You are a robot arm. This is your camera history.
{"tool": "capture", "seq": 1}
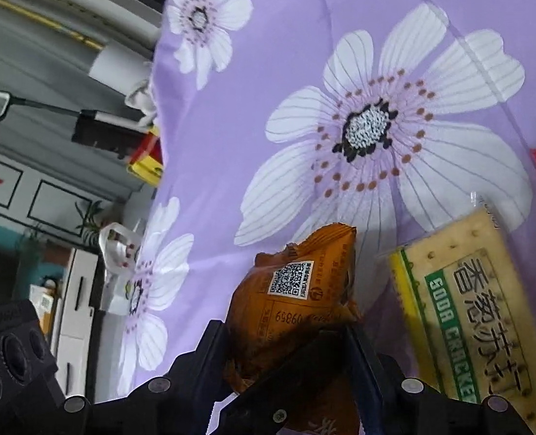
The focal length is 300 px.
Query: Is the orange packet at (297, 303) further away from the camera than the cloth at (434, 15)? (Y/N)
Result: N.
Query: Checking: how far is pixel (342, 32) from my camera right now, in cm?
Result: 25.6 cm.
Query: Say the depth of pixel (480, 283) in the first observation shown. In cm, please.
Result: 9.3 cm.
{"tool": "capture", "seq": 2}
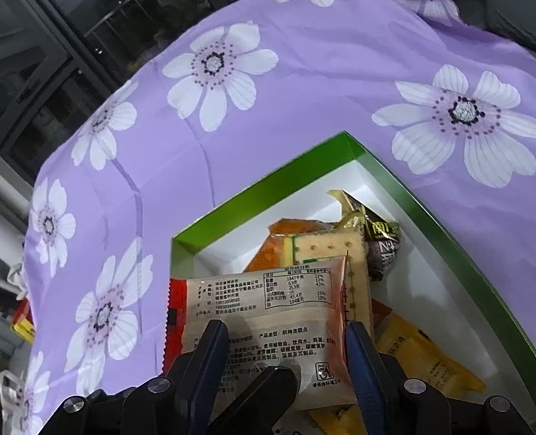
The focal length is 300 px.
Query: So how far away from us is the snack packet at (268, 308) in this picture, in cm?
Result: 11.7 cm.
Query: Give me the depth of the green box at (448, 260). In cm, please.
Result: 16.0 cm.
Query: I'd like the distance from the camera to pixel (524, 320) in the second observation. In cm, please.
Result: 14.4 cm.
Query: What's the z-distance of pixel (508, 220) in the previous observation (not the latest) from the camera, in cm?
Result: 10.5 cm.
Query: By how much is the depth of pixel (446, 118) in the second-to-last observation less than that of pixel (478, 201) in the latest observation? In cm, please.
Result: 7.6 cm.
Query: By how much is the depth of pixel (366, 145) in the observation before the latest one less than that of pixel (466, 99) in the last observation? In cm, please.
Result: 11.6 cm.
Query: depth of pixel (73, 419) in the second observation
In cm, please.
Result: 5.2 cm.
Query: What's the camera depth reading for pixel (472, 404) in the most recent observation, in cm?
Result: 5.7 cm.
